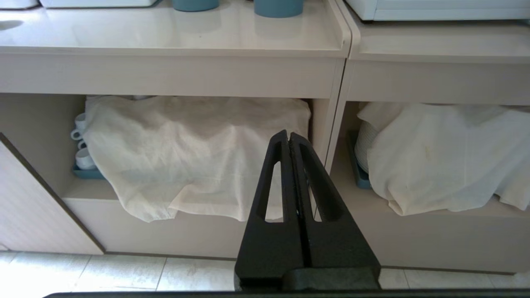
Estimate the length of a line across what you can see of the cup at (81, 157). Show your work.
True size: about 7.1 cm
Edges: (78, 150), (88, 170)
Size in pixels = sqrt((88 - 78)^2 + (170 - 150)^2) = 22 px
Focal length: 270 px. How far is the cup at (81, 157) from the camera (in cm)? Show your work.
Depth = focal length * true size / size in pixels = 270 * 7.1 / 22 = 87.1 cm
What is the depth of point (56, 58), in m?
0.522
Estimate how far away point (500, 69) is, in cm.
48.7
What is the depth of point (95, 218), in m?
0.930
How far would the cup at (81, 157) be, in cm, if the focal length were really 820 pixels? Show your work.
Depth = focal length * true size / size in pixels = 820 * 7.1 / 22 = 264.6 cm
